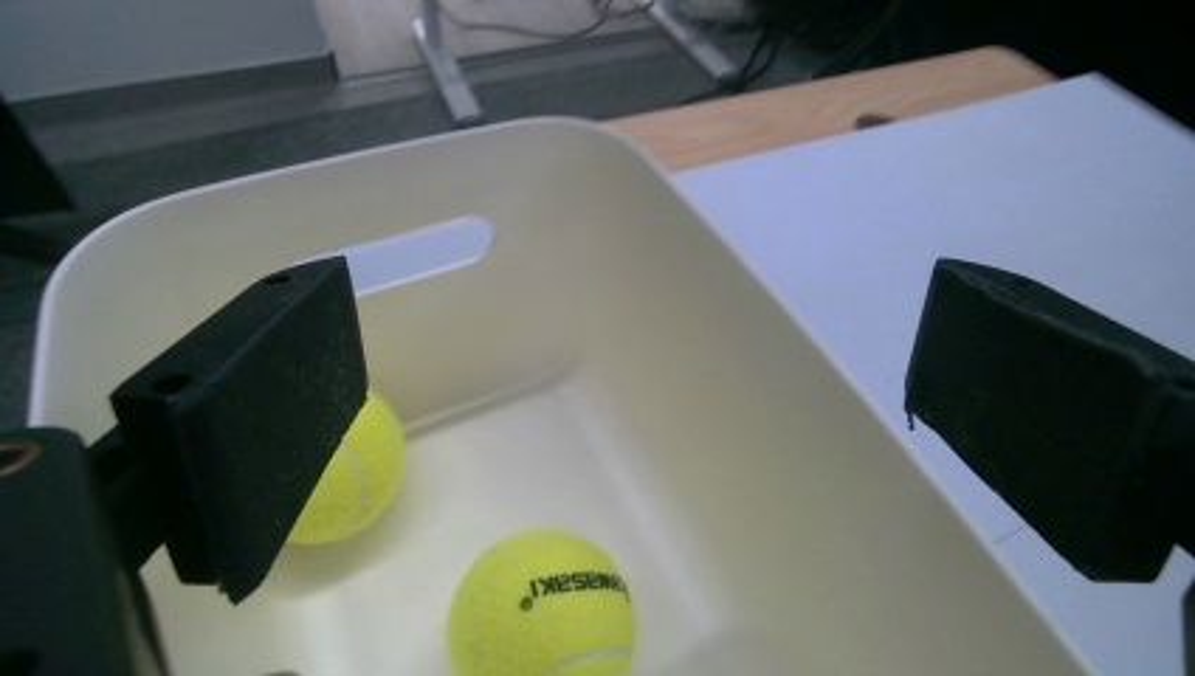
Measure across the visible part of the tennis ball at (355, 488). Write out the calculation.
Actual span ≈ 5.5 cm
Opposite edges: (326, 542), (394, 419)
Span in the image = √((394 - 326)² + (542 - 419)²) = 141 px
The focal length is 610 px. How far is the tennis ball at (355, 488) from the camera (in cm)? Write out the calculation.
Distance from the camera = focal length × actual span / span in the image = 610 × 5.5 / 141 = 23.8 cm
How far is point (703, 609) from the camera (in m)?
0.260
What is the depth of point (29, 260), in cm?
106.6
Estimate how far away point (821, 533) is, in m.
0.190
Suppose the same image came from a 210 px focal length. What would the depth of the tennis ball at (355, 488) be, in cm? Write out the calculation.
Distance from the camera = focal length × actual span / span in the image = 210 × 5.5 / 141 = 8.2 cm
